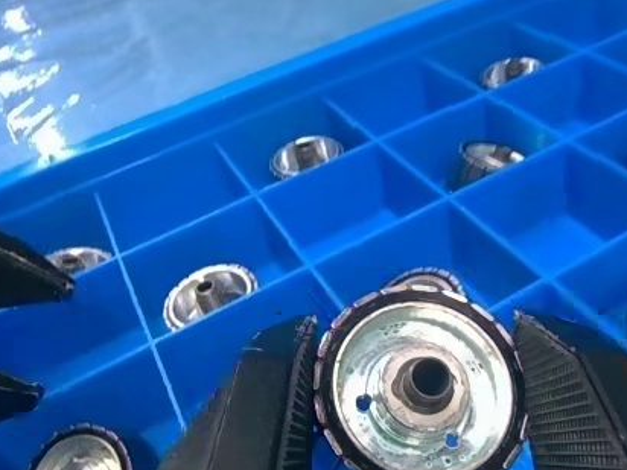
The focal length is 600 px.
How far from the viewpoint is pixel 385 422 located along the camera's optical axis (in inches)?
3.58

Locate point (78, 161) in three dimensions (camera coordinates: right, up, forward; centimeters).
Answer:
(-9.2, 2.8, 24.3)

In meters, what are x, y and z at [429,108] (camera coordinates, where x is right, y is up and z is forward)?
(0.058, 0.062, 0.298)

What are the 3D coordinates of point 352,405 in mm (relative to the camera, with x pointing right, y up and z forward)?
(6, -26, 92)

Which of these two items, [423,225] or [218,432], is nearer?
[218,432]

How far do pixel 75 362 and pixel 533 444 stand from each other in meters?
0.190

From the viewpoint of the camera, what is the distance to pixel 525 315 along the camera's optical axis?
0.305 feet

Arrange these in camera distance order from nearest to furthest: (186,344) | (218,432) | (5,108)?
(218,432) < (186,344) < (5,108)

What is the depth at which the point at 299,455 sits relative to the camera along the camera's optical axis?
7.3 centimetres

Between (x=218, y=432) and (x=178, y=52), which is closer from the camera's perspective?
(x=218, y=432)

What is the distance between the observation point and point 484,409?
9.3cm

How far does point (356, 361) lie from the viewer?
0.096m

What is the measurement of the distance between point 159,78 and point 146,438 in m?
0.310

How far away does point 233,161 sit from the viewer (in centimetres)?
27.1

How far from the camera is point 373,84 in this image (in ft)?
0.934

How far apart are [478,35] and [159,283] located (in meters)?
0.192

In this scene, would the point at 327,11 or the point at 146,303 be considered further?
the point at 327,11

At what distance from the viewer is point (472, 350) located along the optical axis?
0.312ft

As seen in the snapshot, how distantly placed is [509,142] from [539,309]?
0.099m

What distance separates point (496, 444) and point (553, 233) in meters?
0.165

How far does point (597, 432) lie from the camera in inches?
2.62

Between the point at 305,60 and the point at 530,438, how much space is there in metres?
0.214

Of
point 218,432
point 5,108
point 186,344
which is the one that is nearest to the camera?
point 218,432
